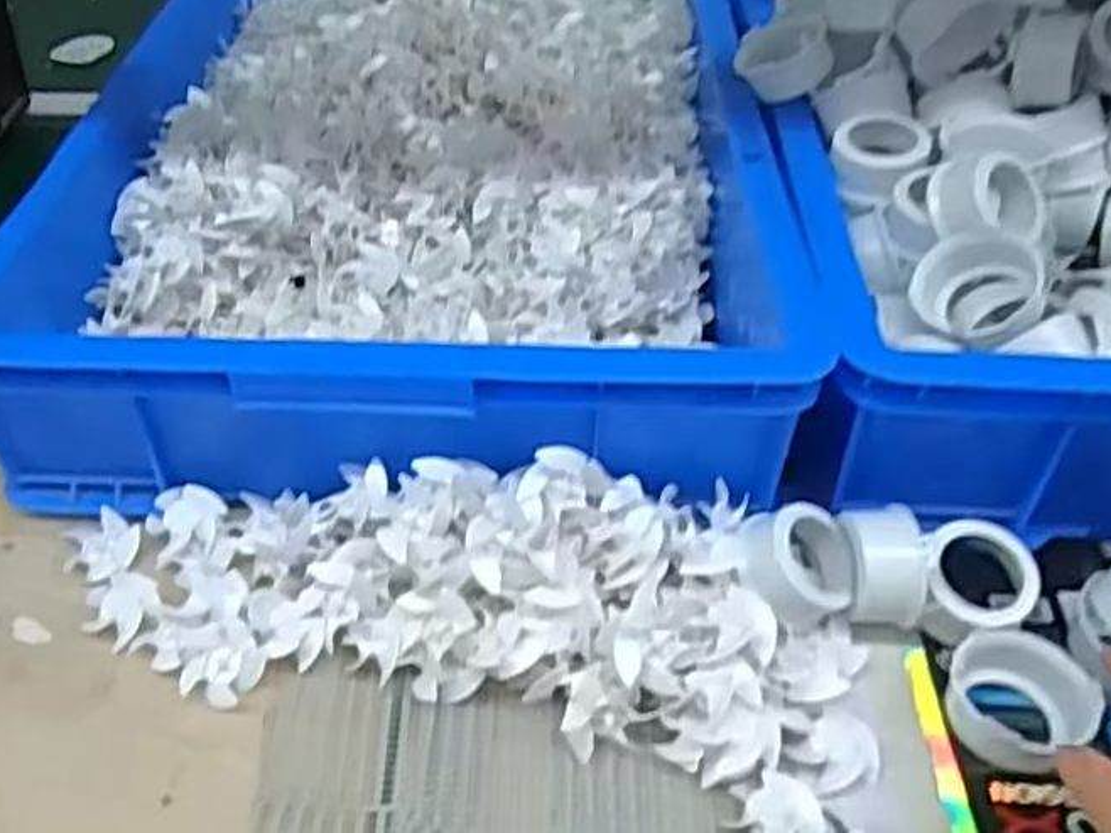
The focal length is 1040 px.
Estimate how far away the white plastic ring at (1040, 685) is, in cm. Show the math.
Opposite edges: (945, 701), (1105, 701)
Actual size: about 6.7 cm
Size in the image = 1105 - 945 = 160 px
Depth = focal length * actual size / size in the image = 1040 * 6.7 / 160 = 43.5 cm
